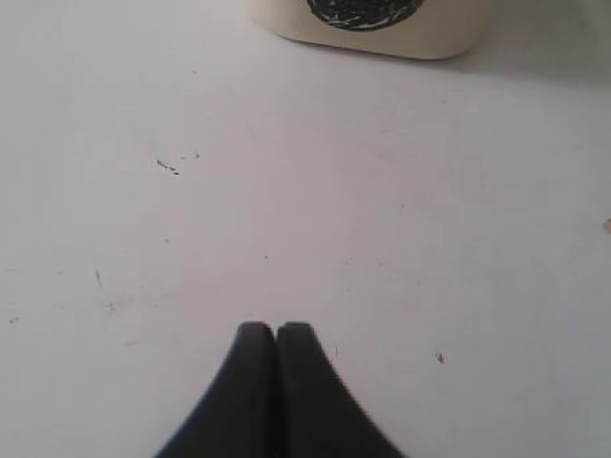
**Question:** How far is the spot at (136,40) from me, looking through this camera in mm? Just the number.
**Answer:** 307

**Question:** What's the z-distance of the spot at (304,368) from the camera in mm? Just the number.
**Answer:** 98

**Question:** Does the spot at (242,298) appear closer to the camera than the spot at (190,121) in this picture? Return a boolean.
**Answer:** true

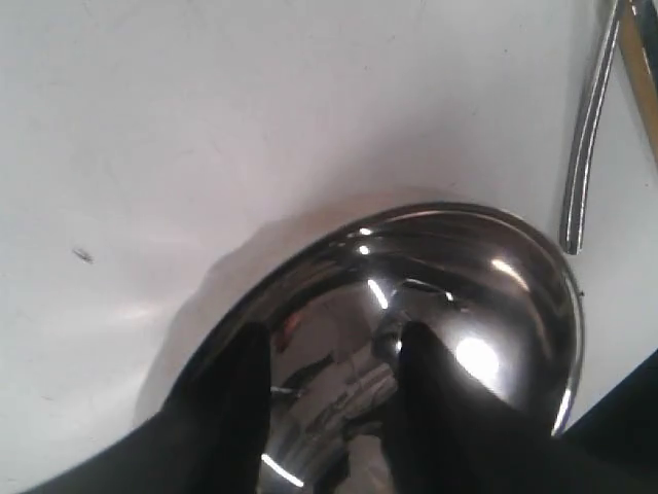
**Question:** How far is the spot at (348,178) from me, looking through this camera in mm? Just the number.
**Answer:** 163

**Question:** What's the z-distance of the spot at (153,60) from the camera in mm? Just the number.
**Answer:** 129

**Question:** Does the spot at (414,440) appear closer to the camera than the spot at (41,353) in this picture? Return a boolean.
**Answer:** true

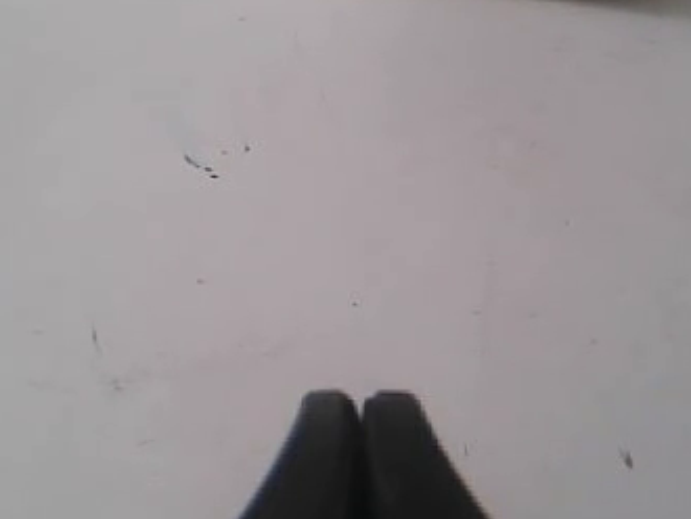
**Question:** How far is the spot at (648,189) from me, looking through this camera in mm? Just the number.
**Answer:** 268

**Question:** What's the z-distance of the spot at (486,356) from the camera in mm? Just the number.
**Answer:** 235

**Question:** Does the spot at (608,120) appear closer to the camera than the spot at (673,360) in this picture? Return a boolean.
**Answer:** false

